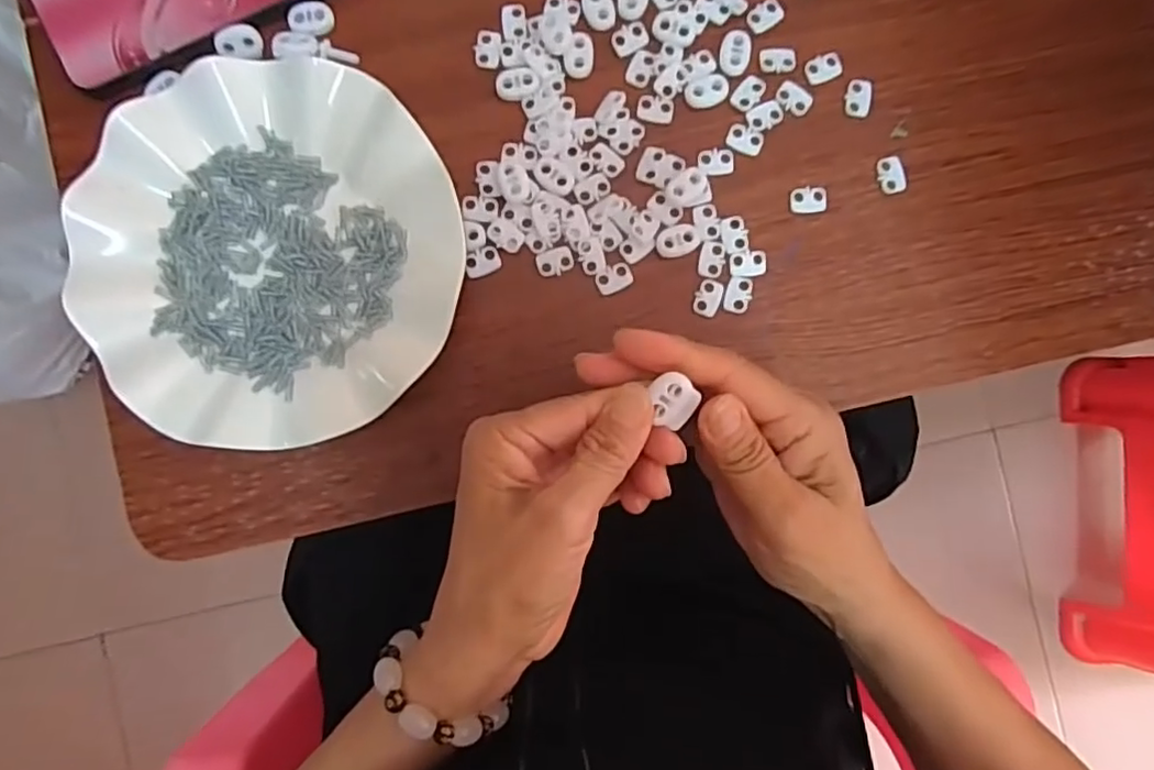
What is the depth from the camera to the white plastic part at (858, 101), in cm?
34.6
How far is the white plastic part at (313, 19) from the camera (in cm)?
34.0
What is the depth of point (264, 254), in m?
0.316
